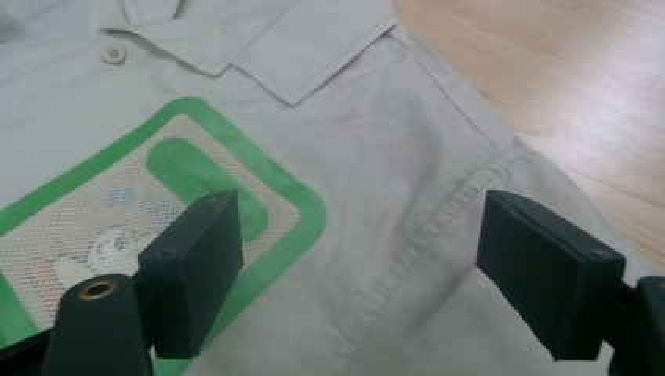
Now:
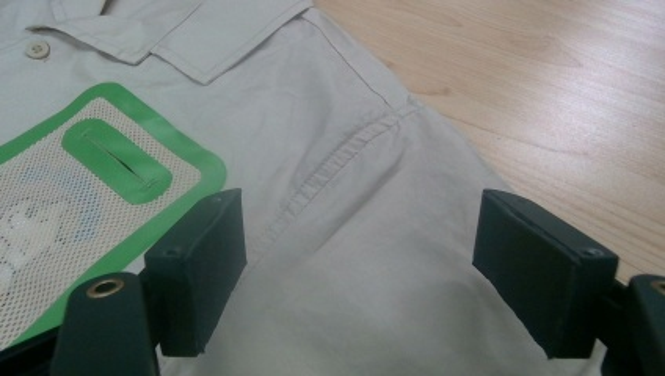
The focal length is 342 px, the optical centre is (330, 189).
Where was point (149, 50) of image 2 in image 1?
[230, 62]
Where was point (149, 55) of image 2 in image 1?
[230, 67]
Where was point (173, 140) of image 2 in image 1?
[265, 169]
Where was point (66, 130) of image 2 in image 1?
[150, 149]
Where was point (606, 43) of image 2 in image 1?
out of view
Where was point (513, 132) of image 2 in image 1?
[627, 185]
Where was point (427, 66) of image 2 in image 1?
[525, 100]
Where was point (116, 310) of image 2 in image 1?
on the gripper
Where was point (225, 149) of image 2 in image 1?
[323, 185]
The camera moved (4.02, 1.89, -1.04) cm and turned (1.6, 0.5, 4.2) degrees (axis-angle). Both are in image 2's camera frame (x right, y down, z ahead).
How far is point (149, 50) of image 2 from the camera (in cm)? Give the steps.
In image 1: (230, 62)
Lens distortion: small
Corrected for the turn = (230, 62) rotated by (-1.6, -0.5, -4.2) degrees = (219, 80)
Shift in x = 219 - 149 = 70 px
Pixels from centre = 219 - 330 = -111 px
Depth = (focal length * move right - pixels from centre * move ahead) / shift = (342 * 4.02 - (-111) * (-1.04)) / 70 = (1374.84 - 115.44) / 70 = 1259.4 / 70 = 18.0 cm
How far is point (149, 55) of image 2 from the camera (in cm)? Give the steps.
In image 1: (230, 67)
Lens distortion: small
Corrected for the turn = (230, 67) rotated by (-1.6, -0.5, -4.2) degrees = (219, 85)
Shift in x = 219 - 149 = 70 px
Pixels from centre = 219 - 330 = -111 px
Depth = (focal length * move right - pixels from centre * move ahead) / shift = (342 * 4.02 - (-111) * (-1.04)) / 70 = (1374.84 - 115.44) / 70 = 1259.4 / 70 = 18.0 cm
